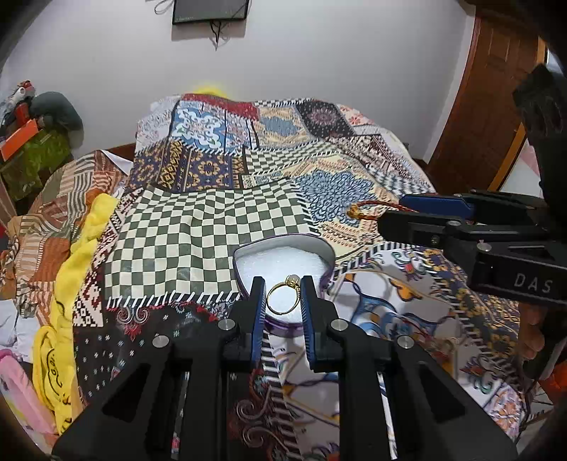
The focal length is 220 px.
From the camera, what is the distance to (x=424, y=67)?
112.2 cm

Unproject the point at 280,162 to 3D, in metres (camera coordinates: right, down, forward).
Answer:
(-0.008, -0.136, 0.434)

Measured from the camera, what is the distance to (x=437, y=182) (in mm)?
1709

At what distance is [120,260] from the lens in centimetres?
19.8

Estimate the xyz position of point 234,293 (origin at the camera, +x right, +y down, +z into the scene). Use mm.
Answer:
(-51, 67, 216)

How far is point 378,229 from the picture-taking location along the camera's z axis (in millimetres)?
126

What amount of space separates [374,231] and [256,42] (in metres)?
1.260

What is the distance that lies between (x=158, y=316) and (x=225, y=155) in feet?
1.116

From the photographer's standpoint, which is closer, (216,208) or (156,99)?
(216,208)

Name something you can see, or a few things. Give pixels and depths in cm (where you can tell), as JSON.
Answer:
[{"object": "heart-shaped box", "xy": [247, 251], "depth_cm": 21.9}, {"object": "gold ring", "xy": [283, 300]}, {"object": "bedspread", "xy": [198, 227], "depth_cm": 25.6}]

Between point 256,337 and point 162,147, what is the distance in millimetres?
428

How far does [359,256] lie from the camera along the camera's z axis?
237 mm

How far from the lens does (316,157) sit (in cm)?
40.6

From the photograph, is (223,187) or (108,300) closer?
(108,300)

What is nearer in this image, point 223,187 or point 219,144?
point 223,187

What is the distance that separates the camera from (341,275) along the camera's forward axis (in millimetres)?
228

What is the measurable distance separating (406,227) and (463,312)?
6.24 inches

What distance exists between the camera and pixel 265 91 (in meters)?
1.150
